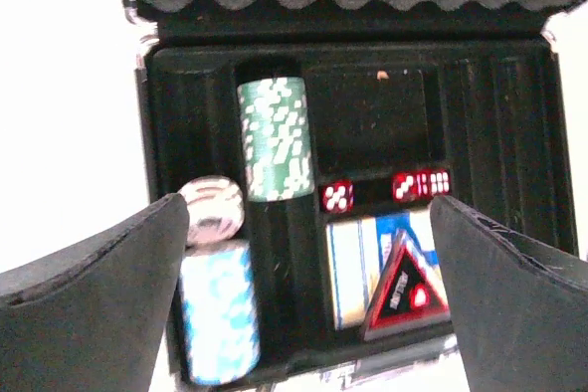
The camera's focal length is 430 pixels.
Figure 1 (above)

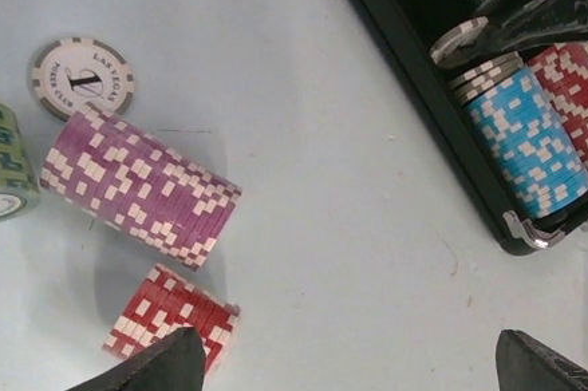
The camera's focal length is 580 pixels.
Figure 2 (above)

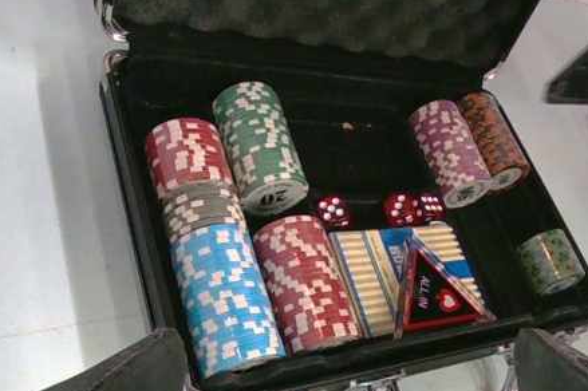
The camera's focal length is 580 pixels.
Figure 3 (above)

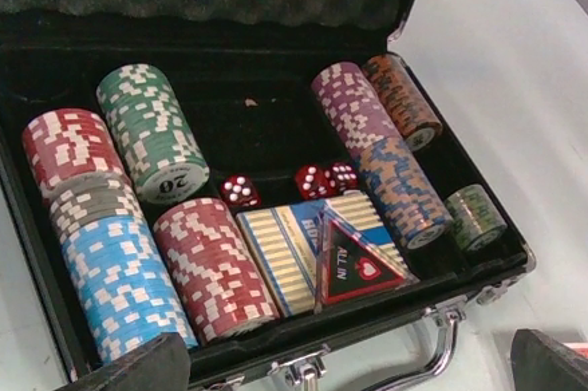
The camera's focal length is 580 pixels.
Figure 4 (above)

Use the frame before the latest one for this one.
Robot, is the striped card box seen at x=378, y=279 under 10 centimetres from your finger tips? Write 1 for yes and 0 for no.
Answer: 0
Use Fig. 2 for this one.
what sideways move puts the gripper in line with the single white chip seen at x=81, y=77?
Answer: For the single white chip seen at x=81, y=77: 11.4 centimetres to the left.
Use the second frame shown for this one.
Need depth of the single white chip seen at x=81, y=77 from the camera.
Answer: The camera is 24.6 centimetres from the single white chip seen at x=81, y=77.
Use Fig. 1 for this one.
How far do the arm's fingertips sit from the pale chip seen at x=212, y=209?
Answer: 10.6 centimetres, roughly.
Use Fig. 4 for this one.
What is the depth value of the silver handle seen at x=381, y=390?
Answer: I'd say 32.5 centimetres.
